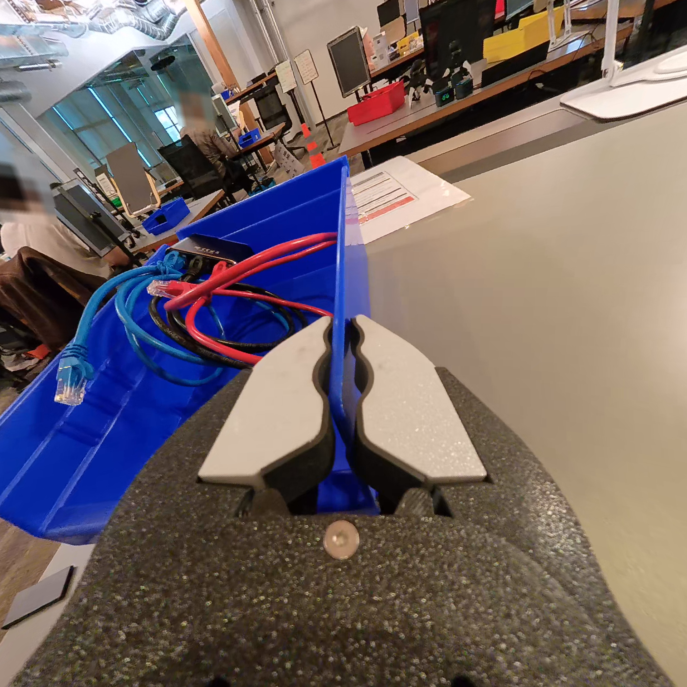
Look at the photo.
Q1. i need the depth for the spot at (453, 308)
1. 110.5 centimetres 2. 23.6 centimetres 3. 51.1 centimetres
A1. 2.

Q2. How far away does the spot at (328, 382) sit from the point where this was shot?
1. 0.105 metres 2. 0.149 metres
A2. 1.

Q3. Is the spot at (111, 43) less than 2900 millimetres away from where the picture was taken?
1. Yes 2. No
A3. 2.

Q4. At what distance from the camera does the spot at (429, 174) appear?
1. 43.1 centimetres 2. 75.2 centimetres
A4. 1.

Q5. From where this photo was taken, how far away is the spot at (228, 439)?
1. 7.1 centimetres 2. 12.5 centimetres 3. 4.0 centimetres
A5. 1.

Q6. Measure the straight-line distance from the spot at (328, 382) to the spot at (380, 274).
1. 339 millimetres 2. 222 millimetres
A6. 2.

